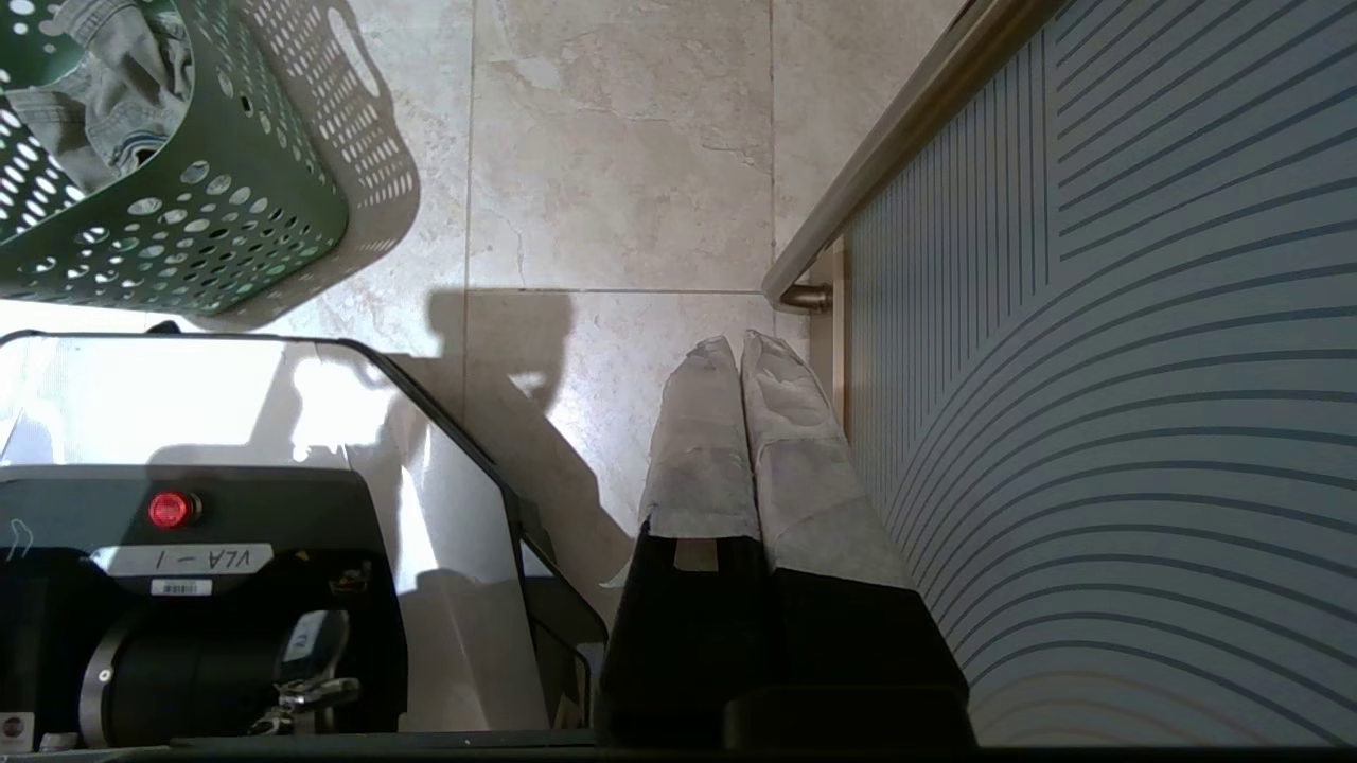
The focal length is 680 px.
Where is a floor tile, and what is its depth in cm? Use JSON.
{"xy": [623, 88], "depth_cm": 74.4}
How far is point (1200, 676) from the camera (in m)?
0.222
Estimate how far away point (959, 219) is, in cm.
39.9
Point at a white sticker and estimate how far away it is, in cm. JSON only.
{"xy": [195, 557], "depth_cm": 46.3}
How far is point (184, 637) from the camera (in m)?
0.515
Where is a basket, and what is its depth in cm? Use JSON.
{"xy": [176, 242], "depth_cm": 51.3}
